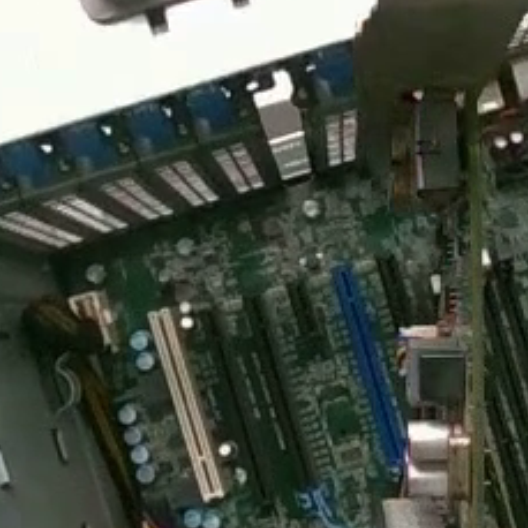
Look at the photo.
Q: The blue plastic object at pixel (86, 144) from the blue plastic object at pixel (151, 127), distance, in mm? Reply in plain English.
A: The distance of the blue plastic object at pixel (86, 144) from the blue plastic object at pixel (151, 127) is about 21 millimeters.
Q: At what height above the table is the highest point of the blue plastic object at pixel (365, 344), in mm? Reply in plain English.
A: The top of the blue plastic object at pixel (365, 344) is 16 millimeters above the table.
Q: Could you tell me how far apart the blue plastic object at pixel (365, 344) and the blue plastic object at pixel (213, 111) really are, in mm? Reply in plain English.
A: Taking depth into account, the blue plastic object at pixel (365, 344) and the blue plastic object at pixel (213, 111) are 139 millimeters apart.
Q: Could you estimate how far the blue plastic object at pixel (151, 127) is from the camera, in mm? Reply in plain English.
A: Looking through the camera, the blue plastic object at pixel (151, 127) is about 286 millimeters away.
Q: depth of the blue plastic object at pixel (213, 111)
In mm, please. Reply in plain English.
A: Measured from the camera, the blue plastic object at pixel (213, 111) is 289 millimeters away.
